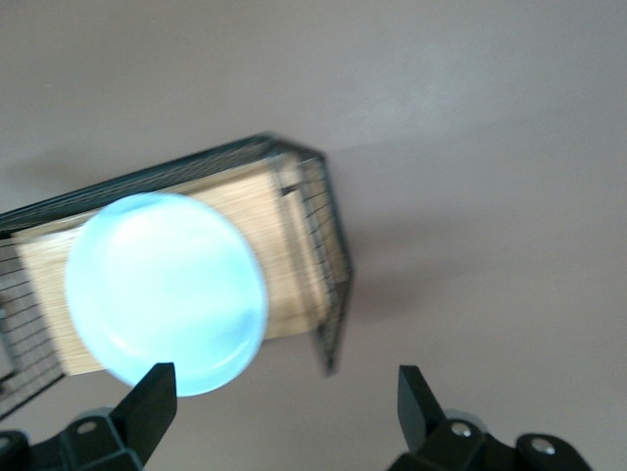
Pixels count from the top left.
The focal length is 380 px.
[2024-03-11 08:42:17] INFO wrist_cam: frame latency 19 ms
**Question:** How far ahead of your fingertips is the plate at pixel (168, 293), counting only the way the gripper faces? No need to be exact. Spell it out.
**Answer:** eighteen centimetres

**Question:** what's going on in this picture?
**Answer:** a slightly blurry view past two black gripper fingers shows a round light blue plate on a black wire rack with a wood-look base, against a plain grey surface.

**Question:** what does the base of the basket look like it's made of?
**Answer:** it looks like it's made of light-coloured wood.

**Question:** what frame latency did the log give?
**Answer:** the log gave a frame latency of 19 ms.

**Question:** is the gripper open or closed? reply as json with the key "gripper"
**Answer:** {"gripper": "open"}

